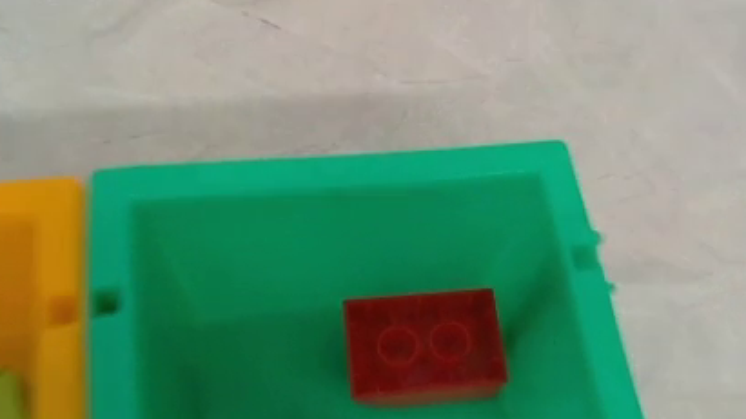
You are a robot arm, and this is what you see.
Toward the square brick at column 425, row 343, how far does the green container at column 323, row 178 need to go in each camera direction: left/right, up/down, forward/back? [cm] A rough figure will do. 2 cm right, 4 cm down, 4 cm forward
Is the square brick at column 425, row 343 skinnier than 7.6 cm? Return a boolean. true
